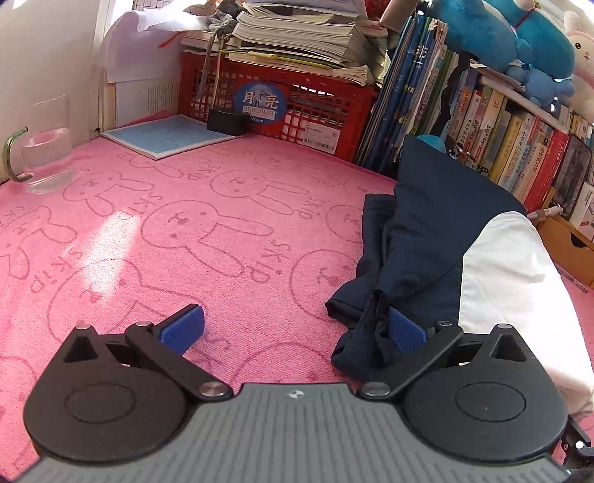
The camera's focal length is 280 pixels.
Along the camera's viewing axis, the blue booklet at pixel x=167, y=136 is 38.3 centimeters out.
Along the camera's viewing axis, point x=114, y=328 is 12.9 centimeters out.
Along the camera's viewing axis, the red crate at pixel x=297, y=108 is 42.5 centimeters out.
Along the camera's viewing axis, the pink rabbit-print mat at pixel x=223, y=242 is 21.4 centimeters out.
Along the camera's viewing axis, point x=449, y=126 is 38.8 centimeters out.
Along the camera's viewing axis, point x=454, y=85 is 34.7 centimeters out.
